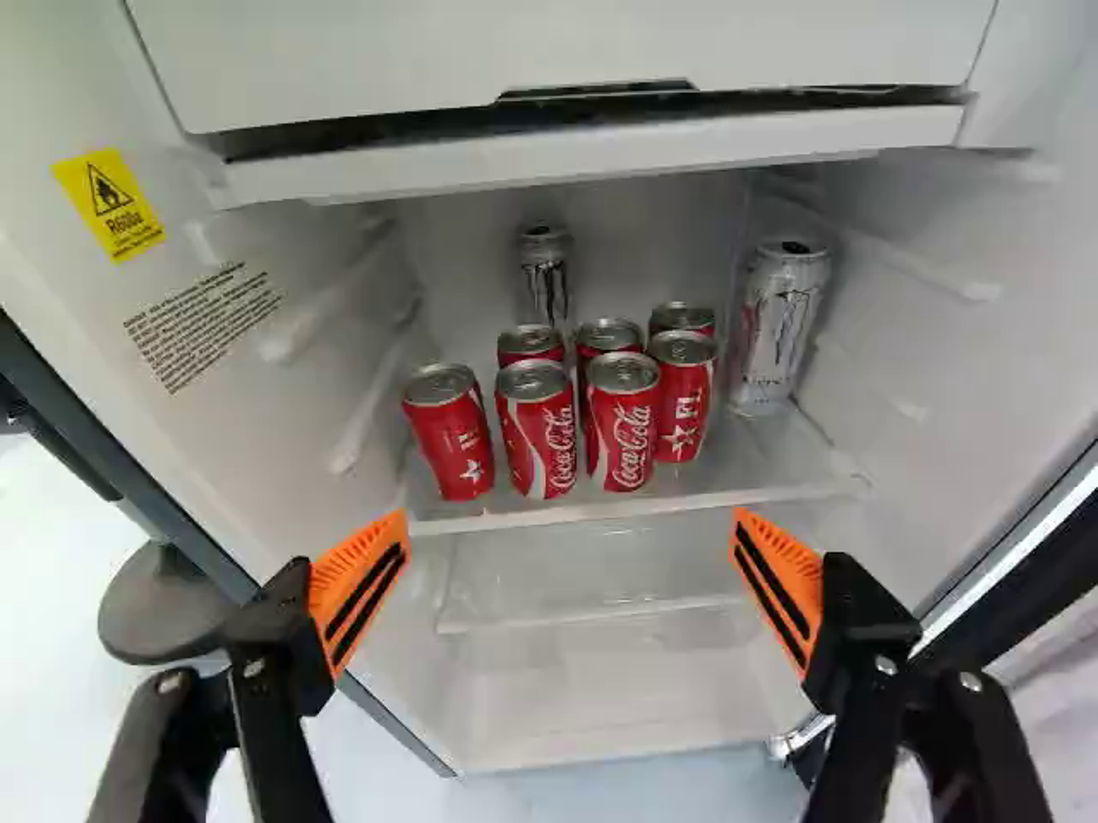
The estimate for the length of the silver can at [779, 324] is 155mm.
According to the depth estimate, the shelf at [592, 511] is 330mm from the camera.
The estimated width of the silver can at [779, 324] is 55mm.
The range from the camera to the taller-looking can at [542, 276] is 405mm.
